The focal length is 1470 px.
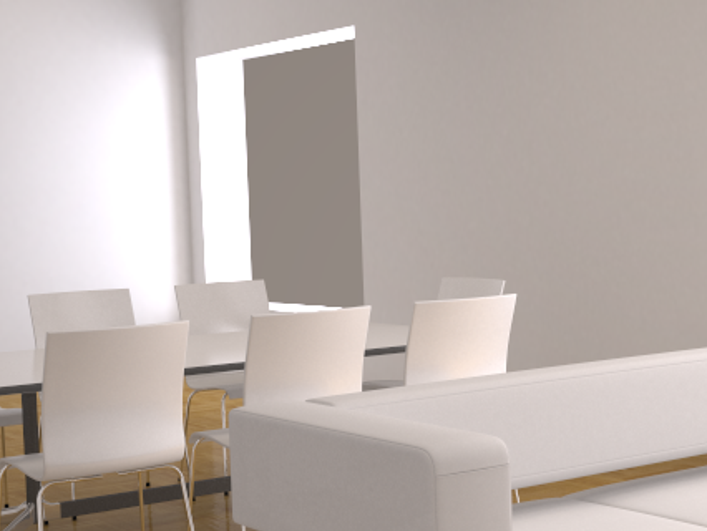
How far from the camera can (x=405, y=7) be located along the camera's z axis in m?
9.24

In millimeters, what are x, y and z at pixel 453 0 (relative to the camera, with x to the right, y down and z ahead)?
(602, -1581, 8800)

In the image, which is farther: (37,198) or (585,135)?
(37,198)

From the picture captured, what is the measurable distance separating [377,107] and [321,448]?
6757 millimetres

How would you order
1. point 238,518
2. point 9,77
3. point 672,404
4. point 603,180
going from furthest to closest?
1. point 9,77
2. point 603,180
3. point 672,404
4. point 238,518

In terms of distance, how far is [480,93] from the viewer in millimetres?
8628

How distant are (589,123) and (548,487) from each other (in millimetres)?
2222

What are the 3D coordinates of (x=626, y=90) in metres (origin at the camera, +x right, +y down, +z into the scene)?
(1.42, -0.91, 7.55)

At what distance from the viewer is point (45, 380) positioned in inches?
185

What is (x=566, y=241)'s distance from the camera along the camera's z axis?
802 cm

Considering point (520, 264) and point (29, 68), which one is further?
point (29, 68)

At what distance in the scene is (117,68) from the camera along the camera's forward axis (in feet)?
38.2

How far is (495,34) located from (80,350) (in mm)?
4418

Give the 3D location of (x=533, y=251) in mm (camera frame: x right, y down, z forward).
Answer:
(1019, -80, 8281)

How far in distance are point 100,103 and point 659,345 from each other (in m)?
5.66

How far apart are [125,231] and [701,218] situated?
5.72 meters

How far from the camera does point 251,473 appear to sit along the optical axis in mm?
3219

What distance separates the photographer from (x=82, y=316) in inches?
270

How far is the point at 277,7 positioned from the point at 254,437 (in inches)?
304

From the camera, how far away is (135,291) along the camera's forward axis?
11745 mm

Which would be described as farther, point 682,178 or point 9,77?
point 9,77

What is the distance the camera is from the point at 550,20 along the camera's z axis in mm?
8050

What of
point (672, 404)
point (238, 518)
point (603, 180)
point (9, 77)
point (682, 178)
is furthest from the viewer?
point (9, 77)
